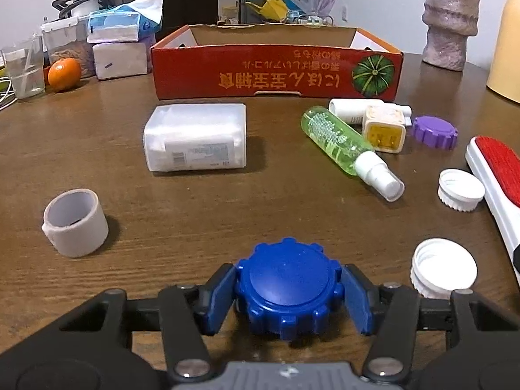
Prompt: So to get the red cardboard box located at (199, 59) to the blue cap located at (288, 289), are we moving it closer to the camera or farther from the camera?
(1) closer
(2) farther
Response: 1

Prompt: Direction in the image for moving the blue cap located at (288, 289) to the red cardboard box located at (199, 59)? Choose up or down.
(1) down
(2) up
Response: 2

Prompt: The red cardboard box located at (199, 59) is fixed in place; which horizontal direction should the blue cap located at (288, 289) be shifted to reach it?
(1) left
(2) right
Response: 1

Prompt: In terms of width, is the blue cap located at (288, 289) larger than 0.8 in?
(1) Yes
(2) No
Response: 1

